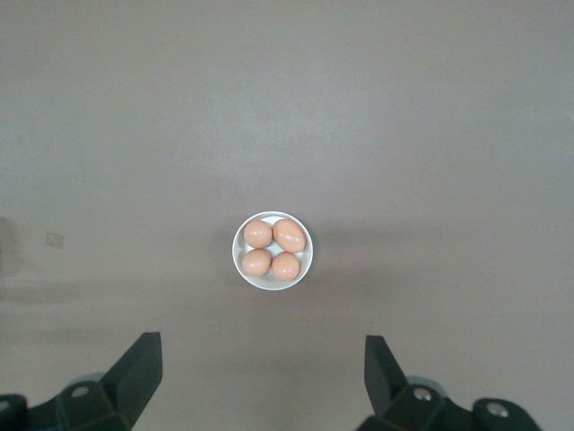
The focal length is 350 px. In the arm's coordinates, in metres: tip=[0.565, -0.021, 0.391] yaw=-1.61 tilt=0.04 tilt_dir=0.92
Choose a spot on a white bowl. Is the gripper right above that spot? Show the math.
White bowl: pixel (265, 282)
Spot straight below the gripper: (287, 235)
Offset right in the image: about -0.034 m
Offset up in the image: about -0.072 m
Image right, in the arm's axes = (cos(yaw), sin(yaw)) = (cos(-1.61), sin(-1.61)) = (-0.039, -0.999)
Image up, in the arm's axes = (-sin(yaw), cos(yaw)) = (0.999, -0.039)
Move = offset right * image right + offset up * image up = -0.034 * (-0.039, -0.999) + (-0.072) * (0.999, -0.039) = (-0.071, 0.037) m
Goal = tip + move = (0.565, -0.021) + (-0.071, 0.037) = (0.494, 0.016) m
Length of the move = sqrt((-0.071)^2 + 0.037^2) = 0.080 m
Lined up (within 0.02 m)? 0.080 >= 0.02, so no
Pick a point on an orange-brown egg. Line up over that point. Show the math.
Orange-brown egg: pixel (256, 262)
Spot straight below the gripper: (287, 235)
Offset right in the image: about -0.047 m
Offset up in the image: about -0.039 m
Image right, in the arm's axes = (cos(yaw), sin(yaw)) = (cos(-1.61), sin(-1.61)) = (-0.039, -0.999)
Image up, in the arm's axes = (-sin(yaw), cos(yaw)) = (0.999, -0.039)
Move = offset right * image right + offset up * image up = -0.047 * (-0.039, -0.999) + (-0.039) * (0.999, -0.039) = (-0.037, 0.048) m
Goal = tip + move = (0.565, -0.021) + (-0.037, 0.048) = (0.528, 0.027) m
Length of the move = sqrt((-0.037)^2 + 0.048^2) = 0.061 m
Already lined up (within 0.02 m)? 0.061 >= 0.02, so no
